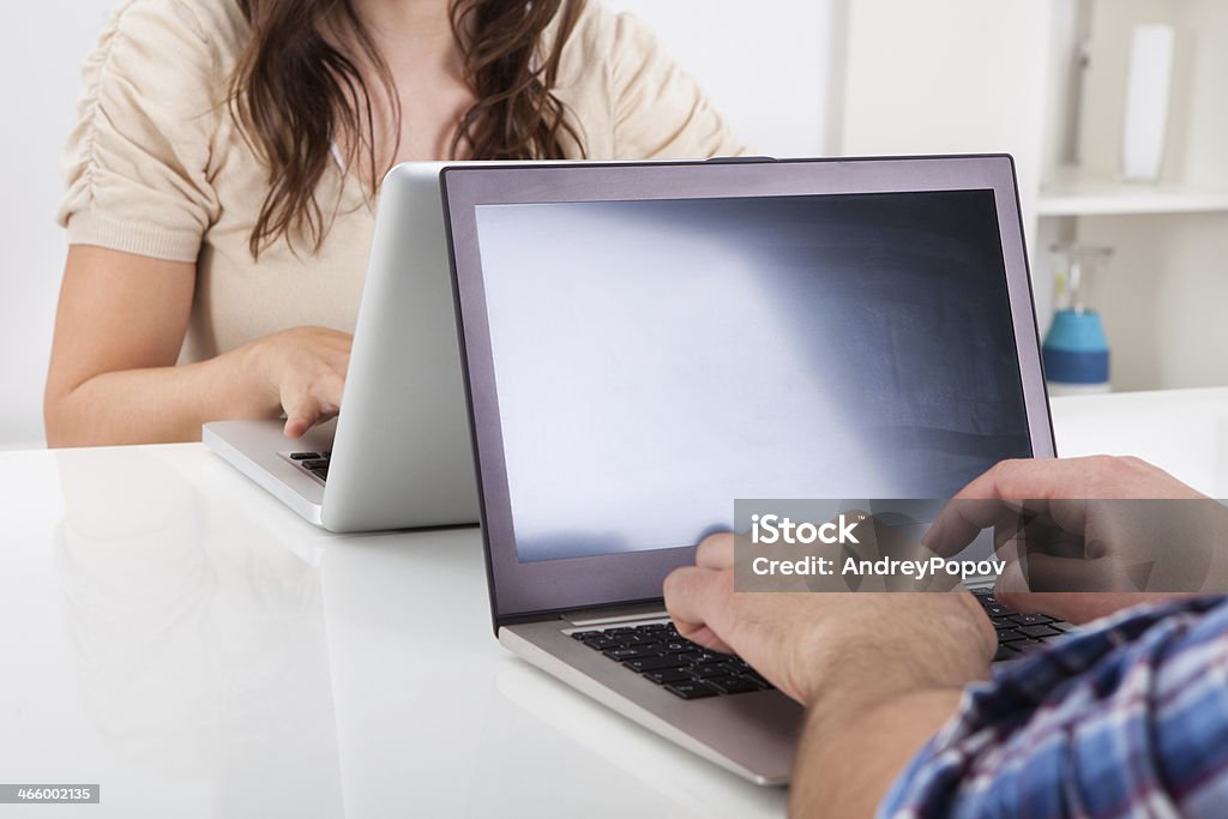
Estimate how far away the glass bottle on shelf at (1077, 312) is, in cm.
217.6
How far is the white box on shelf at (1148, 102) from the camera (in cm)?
220.9
